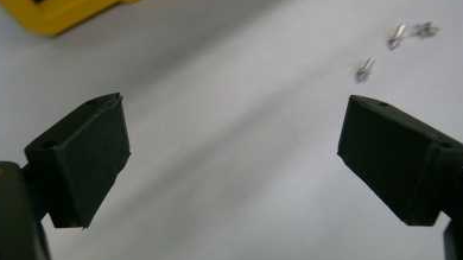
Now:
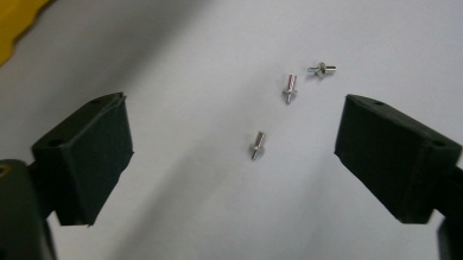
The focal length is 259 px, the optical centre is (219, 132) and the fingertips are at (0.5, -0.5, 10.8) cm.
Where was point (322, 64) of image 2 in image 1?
[428, 24]
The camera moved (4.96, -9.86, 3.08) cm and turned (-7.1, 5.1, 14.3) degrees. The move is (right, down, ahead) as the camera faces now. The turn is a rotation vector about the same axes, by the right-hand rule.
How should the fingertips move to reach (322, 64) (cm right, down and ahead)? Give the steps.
In image 1: (428, 24)
Lens distortion: small
Corrected for the turn = (428, 24) rotated by (7.1, -5.1, -14.3) degrees = (369, -55)
Parallax in y = -55 - 64 = -119 px
Pixels from centre = -55 - 132 = -187 px
Depth = (focal length × move down - pixels from centre × move ahead) / parallax = (259 × (-9.86) - (-187) × 3.08) / (-119) = (-2553.74 - (-575.96)) / (-119) = -1977.78 / (-119) = 16.6 cm
Right of the camera = (x - centre x) × depth / focal length = (322 - 219) × 16.6 / 259 = 6.6 cm
Down from the camera = (y - centre y) × depth / focal length = (64 - 132) × 16.6 / 259 = -4.4 cm
From the fingertips = (right, down, depth) - fingertips = (6.6, -4.4, 16.6) - (0.5, -0.5, 10.8) = (6.1, -3.9, 5.8) cm
Between the fingers? no
